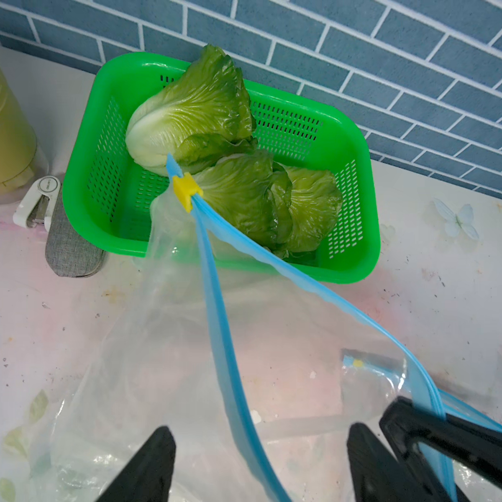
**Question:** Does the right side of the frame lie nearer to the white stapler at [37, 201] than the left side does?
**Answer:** No.

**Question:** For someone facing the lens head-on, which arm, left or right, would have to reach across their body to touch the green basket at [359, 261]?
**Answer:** Right.

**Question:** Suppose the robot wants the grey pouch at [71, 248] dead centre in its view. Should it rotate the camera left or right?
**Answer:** Left.

